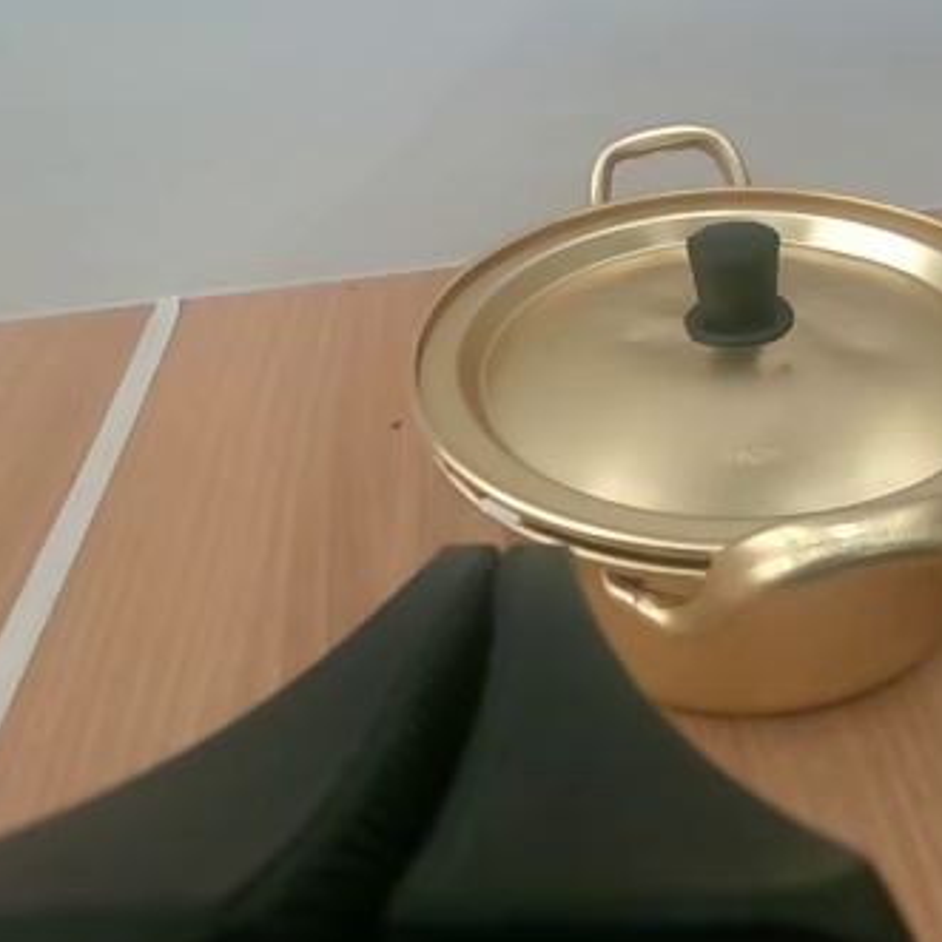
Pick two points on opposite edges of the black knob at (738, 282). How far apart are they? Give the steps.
Physical span ≈ 3.2 cm
Opposite edges: (738, 220), (738, 348)
Apparent span = 348 - 220 = 128 px
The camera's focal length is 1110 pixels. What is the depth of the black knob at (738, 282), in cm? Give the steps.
Distance = focal length × physical span / apparent span = 1110 × 3.2 / 128 = 27.8 cm
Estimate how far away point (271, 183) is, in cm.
46.7
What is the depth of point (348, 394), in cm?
41.6
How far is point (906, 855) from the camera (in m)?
0.240
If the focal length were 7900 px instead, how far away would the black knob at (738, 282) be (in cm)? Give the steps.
Distance = focal length × physical span / apparent span = 7900 × 3.2 / 128 = 197.5 cm
